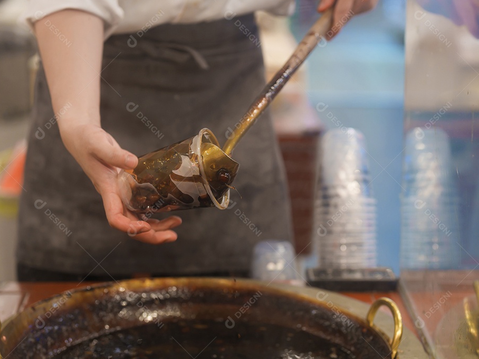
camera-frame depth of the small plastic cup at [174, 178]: 0.986 m
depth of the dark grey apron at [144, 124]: 1.341 m
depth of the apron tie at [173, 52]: 1.297 m
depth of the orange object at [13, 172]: 1.885 m
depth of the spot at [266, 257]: 1.246 m
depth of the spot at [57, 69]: 1.080 m
